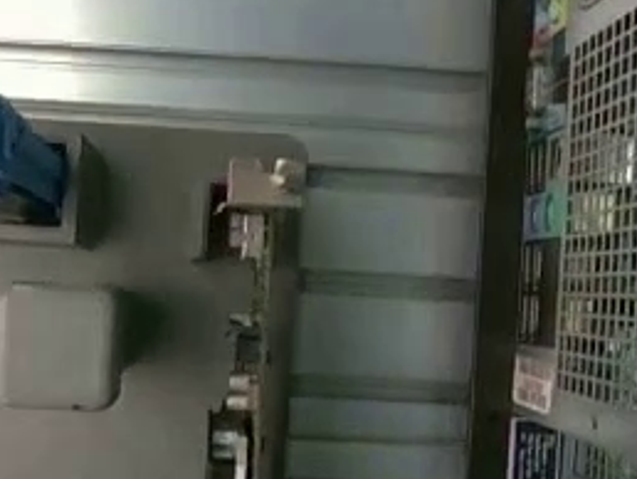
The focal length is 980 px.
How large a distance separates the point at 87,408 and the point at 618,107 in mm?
173

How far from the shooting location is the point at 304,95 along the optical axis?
374 millimetres

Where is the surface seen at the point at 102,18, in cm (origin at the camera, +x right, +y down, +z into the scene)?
(-8.2, -8.3, 36.7)

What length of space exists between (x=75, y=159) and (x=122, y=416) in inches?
3.95

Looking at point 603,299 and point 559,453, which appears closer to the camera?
point 603,299

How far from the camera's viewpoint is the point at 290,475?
0.368 metres

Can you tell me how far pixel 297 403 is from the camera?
14.59 inches

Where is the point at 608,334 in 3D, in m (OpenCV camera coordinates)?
(0.082, 0.028, 0.285)

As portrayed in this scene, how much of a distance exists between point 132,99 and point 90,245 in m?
0.059

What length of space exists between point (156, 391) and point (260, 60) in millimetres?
131

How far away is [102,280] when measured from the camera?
1.175ft

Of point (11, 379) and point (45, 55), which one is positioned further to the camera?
point (45, 55)

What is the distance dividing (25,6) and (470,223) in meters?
0.187

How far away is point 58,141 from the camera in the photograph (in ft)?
1.047

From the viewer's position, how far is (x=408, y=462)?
1.221ft

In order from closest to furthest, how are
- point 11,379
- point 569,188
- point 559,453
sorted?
point 11,379 < point 569,188 < point 559,453

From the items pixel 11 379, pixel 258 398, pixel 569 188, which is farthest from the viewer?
pixel 569 188

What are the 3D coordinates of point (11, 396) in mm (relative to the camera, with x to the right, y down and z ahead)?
(-71, 36, 216)

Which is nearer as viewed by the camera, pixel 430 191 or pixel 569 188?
pixel 569 188

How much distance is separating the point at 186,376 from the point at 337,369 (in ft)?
0.188

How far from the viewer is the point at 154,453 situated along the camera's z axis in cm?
35.7

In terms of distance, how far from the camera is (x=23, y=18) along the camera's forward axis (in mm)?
364

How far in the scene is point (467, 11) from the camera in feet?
1.250
